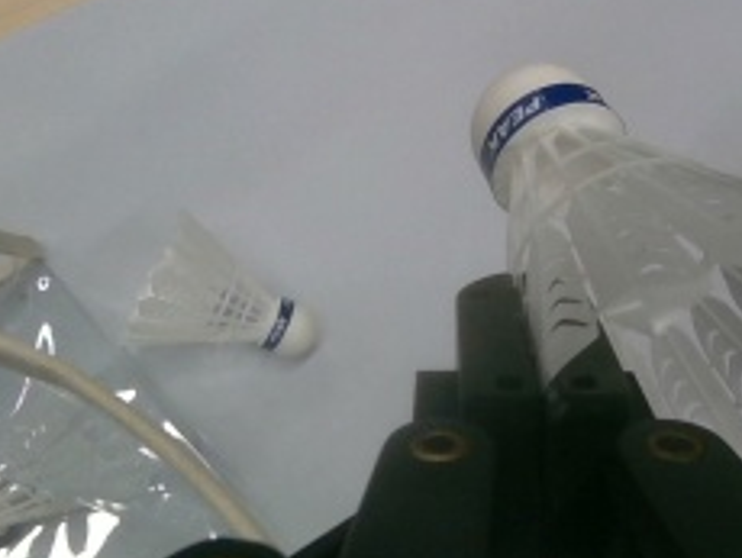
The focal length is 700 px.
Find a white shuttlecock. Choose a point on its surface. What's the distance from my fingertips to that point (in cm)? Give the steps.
Where the fingertips would meet: at (508, 336), depth ~ 11.4 cm
White shuttlecock: at (204, 304), depth ~ 31.8 cm
Ahead = object depth - fingertip depth = 31.8 - 11.4 = 20.4 cm
Right of the fingertips ~ -12.1 cm
Down from the fingertips ~ -0.1 cm
Distance = sqrt(ahead**2 + right**2 + down**2) = sqrt(20.4**2 + (-12.1)**2 + (-0.1)**2) = 23.7 cm
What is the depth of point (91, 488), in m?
0.297
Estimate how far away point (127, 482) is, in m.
0.301
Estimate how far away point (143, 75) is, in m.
0.367
